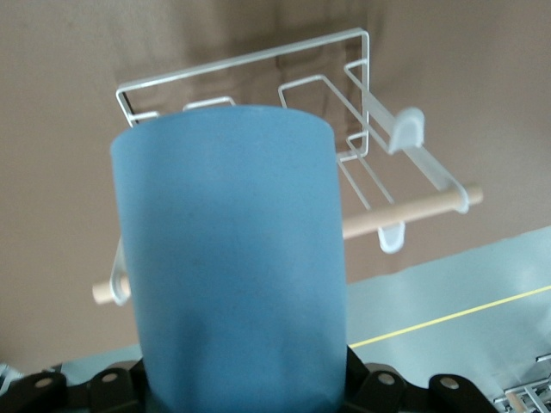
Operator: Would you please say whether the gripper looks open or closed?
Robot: Open, around the blue object
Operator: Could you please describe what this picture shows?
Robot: A large blue cylindrical object fills the middle of the view, in front of a white wire rack with a wooden rod on a brown surface, with black gripper parts along the bottom edge.
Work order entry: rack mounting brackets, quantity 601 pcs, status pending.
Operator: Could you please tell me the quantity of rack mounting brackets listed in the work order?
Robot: 601 pcs
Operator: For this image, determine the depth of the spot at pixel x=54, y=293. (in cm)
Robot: 43.0 centimetres
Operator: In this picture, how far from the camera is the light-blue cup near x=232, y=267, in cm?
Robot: 8.4 centimetres
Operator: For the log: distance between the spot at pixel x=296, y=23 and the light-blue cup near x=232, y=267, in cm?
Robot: 26.1 centimetres
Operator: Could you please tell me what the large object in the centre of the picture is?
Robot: A blue cylinder, possibly a cup
